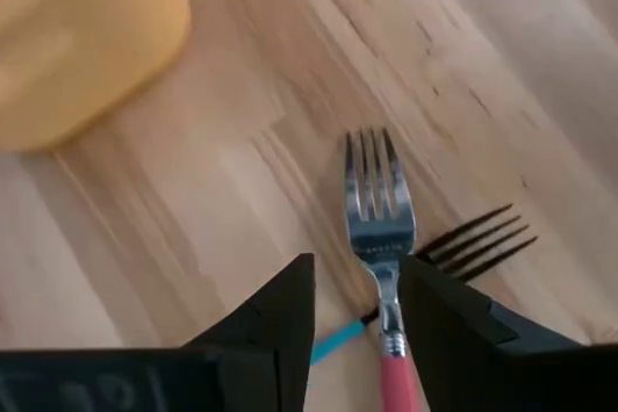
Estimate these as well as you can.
Q1. If a rail moved the gripper sideways until it reached the teal-handled fork seen at (458, 260), would it carry the gripper right or left in the camera image?
A1. right

Q2. Would the teal-handled fork seen at (458, 260) be left of centre in a horizontally flipped copy of this image?
A2. yes

